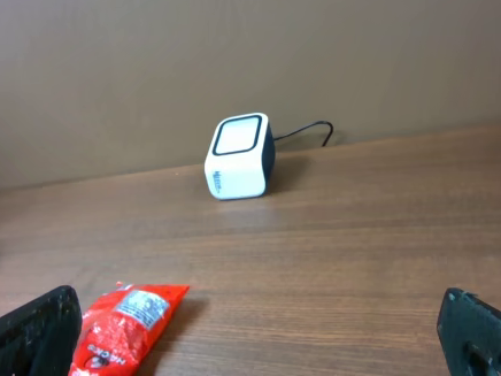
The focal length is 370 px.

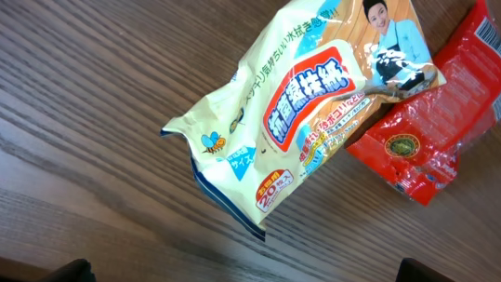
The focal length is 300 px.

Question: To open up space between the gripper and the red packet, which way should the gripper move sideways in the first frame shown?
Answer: right

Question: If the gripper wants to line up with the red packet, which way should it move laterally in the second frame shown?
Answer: right

